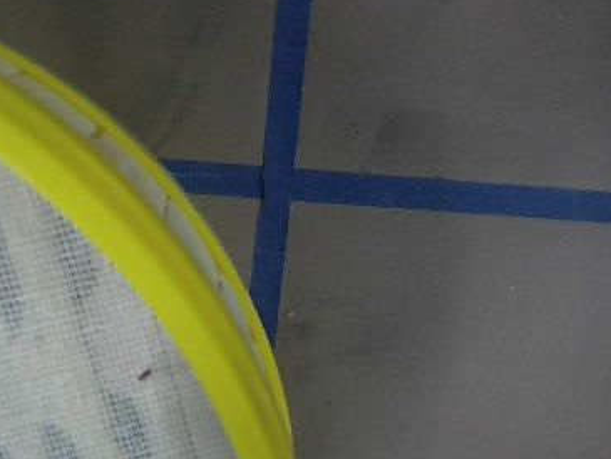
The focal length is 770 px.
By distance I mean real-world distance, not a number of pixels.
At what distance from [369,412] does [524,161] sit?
95 mm

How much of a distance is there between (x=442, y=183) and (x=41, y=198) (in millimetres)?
139

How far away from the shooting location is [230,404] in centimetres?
11.9

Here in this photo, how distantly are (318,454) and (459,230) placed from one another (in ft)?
0.29

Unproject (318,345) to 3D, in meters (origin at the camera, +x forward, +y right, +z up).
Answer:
(0.251, 0.004, -0.038)

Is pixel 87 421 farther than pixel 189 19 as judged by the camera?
No

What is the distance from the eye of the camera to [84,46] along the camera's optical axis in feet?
0.72

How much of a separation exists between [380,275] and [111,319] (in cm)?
11.9

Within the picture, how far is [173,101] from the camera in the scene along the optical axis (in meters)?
0.23

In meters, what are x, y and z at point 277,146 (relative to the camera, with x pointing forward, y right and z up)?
(0.235, -0.009, 0.025)

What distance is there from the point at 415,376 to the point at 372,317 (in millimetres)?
26

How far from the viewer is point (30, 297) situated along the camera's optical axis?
0.480 ft

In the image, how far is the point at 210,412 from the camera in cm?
15.1

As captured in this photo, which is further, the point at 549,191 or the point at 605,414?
the point at 605,414

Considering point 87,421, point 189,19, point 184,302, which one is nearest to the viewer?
point 184,302

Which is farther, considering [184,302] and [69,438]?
[69,438]

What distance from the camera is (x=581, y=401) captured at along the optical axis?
27.2cm

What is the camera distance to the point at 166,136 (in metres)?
0.23

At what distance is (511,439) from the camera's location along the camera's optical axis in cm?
27.0

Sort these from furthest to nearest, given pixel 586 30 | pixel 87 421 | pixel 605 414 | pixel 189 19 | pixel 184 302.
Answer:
pixel 605 414 → pixel 586 30 → pixel 189 19 → pixel 87 421 → pixel 184 302

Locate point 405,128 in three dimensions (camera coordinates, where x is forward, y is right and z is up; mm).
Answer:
(241, 30, 31)

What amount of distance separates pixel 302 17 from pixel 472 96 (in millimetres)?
57

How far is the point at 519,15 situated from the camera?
239 millimetres
